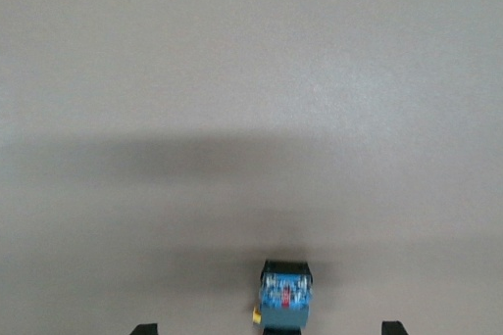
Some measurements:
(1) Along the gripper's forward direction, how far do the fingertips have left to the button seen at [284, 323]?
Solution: 8.4 centimetres in the pointing direction.
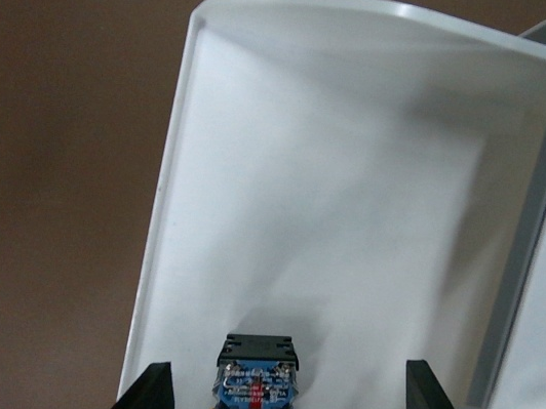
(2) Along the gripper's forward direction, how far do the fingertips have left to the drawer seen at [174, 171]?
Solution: 2.9 centimetres in the pointing direction.
